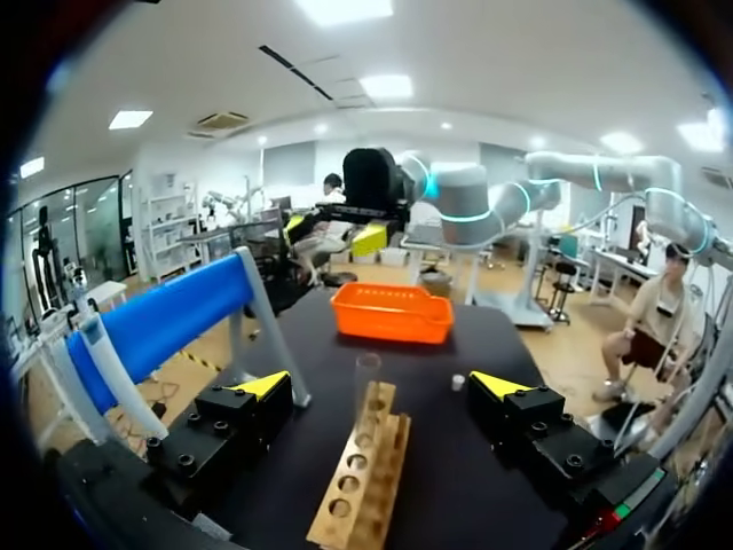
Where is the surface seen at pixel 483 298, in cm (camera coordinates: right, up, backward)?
(117.2, -13.6, -252.1)

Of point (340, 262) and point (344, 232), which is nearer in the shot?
point (344, 232)

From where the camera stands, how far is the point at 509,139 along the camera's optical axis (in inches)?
142.06

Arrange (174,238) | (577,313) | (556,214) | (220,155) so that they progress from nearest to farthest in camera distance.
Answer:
(577,313), (174,238), (220,155), (556,214)

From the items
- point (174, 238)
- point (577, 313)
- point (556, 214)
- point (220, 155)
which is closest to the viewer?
point (577, 313)

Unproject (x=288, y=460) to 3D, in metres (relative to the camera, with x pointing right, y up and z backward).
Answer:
(-0.130, -0.252, -0.268)

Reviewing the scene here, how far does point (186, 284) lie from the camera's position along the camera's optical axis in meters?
0.202

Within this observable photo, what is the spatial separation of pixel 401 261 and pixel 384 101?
2594 millimetres

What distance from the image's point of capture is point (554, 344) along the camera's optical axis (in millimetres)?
1774

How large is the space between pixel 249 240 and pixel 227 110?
8.697 ft

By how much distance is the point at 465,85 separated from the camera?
2063 millimetres

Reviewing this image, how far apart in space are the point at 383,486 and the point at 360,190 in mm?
375

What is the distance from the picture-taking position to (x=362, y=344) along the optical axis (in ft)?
1.863

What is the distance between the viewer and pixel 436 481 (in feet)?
0.806

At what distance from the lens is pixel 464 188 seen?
14.88 inches

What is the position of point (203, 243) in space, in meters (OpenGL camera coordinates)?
(-2.109, 0.517, -2.353)

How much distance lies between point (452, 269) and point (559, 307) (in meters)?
1.725

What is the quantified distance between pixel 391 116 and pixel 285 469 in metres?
4.379

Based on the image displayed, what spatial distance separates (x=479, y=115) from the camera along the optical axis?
2813mm

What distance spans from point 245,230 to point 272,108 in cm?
270.8

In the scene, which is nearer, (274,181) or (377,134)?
(377,134)

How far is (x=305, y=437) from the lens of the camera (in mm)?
314

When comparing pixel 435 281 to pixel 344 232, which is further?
pixel 344 232
